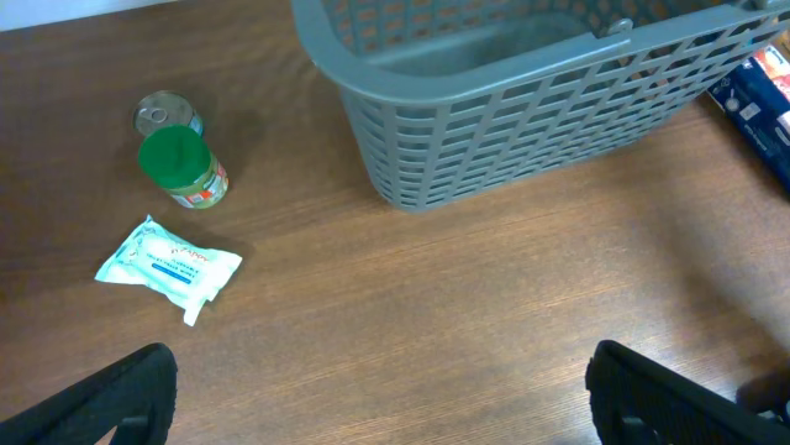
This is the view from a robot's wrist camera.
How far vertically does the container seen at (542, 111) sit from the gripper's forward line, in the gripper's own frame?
In the gripper frame, the vertical correction needed to align with the container seen at (542, 111) is 1.3 centimeters up.
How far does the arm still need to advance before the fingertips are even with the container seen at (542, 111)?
The approach-axis offset between the TCP and the container seen at (542, 111) is 24.5 centimeters.
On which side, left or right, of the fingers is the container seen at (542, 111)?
Relative to my fingers, the container seen at (542, 111) is on my right.
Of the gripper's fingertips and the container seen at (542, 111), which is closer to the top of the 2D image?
The container seen at (542, 111) is closer to the top edge than the gripper's fingertips.
